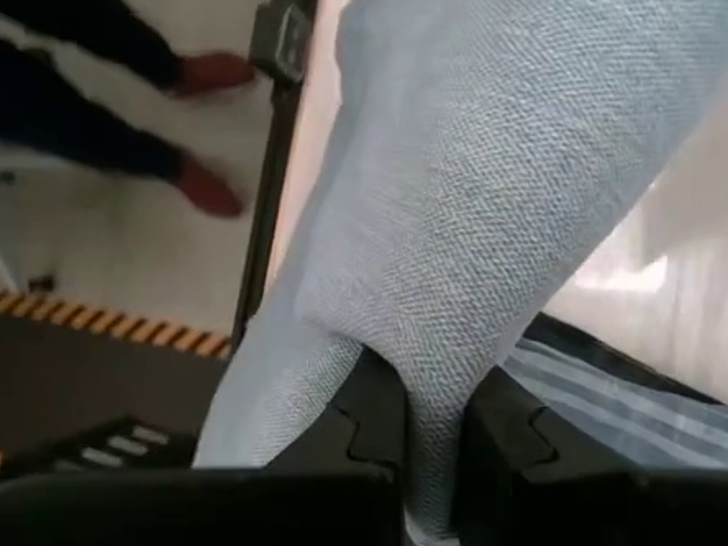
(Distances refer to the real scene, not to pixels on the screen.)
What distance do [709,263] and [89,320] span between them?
4.516 feet

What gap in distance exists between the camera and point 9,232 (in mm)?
1418

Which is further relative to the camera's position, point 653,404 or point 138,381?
point 138,381

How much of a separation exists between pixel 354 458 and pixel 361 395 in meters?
0.017

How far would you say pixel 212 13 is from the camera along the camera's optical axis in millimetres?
1352

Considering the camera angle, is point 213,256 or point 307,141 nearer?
point 307,141

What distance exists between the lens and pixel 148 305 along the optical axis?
1345 millimetres

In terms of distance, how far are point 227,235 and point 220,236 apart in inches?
0.69

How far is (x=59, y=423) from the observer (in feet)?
4.445

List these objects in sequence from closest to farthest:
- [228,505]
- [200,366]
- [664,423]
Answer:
[228,505]
[664,423]
[200,366]

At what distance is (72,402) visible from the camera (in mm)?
1352

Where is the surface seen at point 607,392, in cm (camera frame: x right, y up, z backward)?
(16.0, -7.8, -34.6)

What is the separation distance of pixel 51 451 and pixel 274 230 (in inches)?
12.91

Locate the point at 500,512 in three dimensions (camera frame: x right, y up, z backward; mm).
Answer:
(18, -32, -71)

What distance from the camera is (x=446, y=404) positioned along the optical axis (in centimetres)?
9.1

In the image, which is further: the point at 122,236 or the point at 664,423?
the point at 122,236

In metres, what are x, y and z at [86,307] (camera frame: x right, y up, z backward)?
(-0.717, -0.089, -1.371)

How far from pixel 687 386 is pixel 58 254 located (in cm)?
145.5

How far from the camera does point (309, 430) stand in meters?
0.067

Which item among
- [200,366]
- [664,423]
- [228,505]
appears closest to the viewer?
[228,505]

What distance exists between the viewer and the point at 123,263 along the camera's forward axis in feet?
4.452

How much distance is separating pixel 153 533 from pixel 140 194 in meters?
1.440

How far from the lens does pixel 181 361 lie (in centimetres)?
130.4
